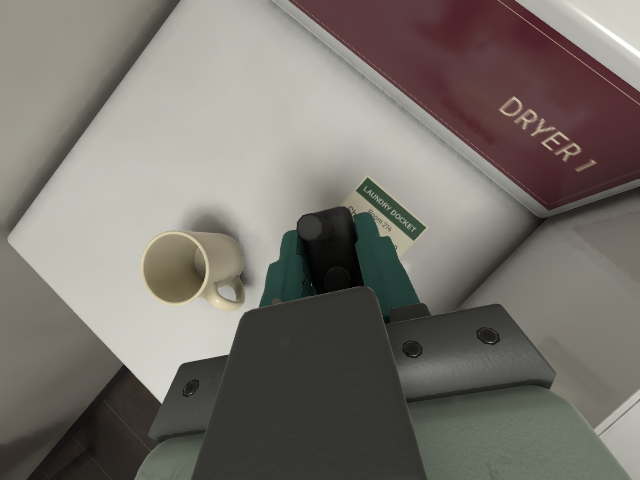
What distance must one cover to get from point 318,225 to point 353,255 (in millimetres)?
59

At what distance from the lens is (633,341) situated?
0.482ft

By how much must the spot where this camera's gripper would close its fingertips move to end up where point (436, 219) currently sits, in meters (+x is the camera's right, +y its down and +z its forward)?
(0.142, -0.027, 0.169)

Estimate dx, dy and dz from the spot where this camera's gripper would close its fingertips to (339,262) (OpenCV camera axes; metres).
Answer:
(0.004, 0.012, -0.015)

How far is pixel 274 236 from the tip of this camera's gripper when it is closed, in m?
0.209

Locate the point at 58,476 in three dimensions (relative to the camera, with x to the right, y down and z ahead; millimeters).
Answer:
(-1316, 1191, 1287)

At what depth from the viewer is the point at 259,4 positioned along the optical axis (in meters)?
0.352

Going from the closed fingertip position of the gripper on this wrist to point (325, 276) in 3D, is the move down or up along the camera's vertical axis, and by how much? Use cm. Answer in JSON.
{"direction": "down", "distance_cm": 1.8}

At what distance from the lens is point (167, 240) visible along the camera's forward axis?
0.290 m

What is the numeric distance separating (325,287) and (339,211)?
4.3 centimetres

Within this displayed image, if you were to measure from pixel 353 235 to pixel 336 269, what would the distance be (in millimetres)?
24

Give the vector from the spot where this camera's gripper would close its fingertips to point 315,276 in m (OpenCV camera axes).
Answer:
(-0.009, 0.020, -0.013)

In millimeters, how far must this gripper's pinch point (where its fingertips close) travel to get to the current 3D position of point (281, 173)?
223

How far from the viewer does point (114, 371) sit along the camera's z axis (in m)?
1.281

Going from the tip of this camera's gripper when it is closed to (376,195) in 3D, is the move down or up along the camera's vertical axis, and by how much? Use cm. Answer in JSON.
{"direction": "up", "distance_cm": 5.9}

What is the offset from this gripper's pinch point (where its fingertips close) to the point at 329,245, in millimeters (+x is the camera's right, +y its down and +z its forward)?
(-2, 3, -15)

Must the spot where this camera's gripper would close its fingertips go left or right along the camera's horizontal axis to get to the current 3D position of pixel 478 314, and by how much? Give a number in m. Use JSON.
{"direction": "right", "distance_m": 0.034}

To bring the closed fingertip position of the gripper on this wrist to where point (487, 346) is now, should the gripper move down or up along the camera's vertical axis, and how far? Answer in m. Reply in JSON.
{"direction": "down", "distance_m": 0.024}

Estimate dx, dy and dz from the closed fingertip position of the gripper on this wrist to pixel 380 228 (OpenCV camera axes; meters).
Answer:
(0.073, -0.015, 0.178)

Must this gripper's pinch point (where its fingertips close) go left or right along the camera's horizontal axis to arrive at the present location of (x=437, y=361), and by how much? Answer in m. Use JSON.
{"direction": "right", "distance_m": 0.020}
